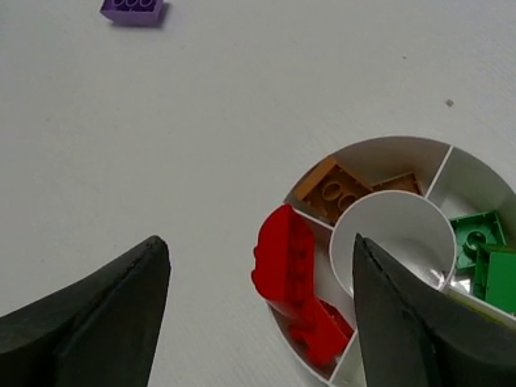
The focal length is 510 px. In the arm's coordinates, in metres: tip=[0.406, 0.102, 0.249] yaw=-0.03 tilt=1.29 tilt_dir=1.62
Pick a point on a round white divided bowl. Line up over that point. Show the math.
Round white divided bowl: at (402, 221)
Going straight down, the gripper lands at: (332, 322)
Error right in the picture ≈ 0.041 m
Error up in the picture ≈ 0.047 m
Picture right, in the arm's axes = (cos(yaw), sin(yaw)) = (cos(-0.03), sin(-0.03)) = (1.000, -0.030)
Picture up, in the arm's axes = (-sin(yaw), cos(yaw)) = (0.030, 1.000)
Move = error right × picture right + error up × picture up = 0.041 × (1.000, -0.030) + 0.047 × (0.030, 1.000) = (0.042, 0.046) m
New position = tip + move = (0.406, 0.102) + (0.042, 0.046) = (0.448, 0.148) m
Distance to move = √(0.042² + 0.046²) = 0.062 m
Lined up to begin with (within 0.02 m)? 0.062 ≥ 0.02, so no
